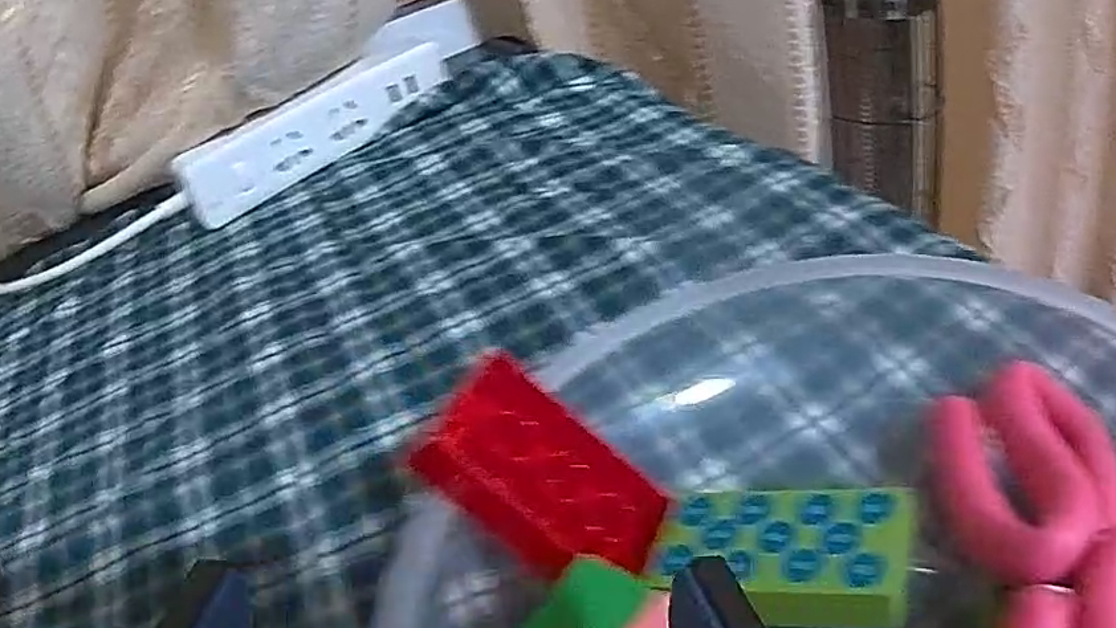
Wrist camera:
Where the red brick at x=541, y=474 currently is, that's where the tall grey-and-white cylinder at x=872, y=11 should go; what's the move in the camera's left/right, up/down and forward/back directions? [inches] Roughly is fine. Use signs: + is right and up and forward.
Answer:
(-11, -11, -12)
right or left: where does the green studded brick at x=793, y=554 have to go to get to the red brick at x=541, y=474?
Answer:
left
On screen, relative to the tall grey-and-white cylinder, is the green studded brick at x=793, y=554 up or down?
Answer:
down
Quick one: the red brick at x=541, y=474 narrower than 0.7 inches?
Answer:
No.
Does the tall grey-and-white cylinder have to move farther from or closer to the camera to get to the green studded brick at x=793, y=554?
Answer:
closer
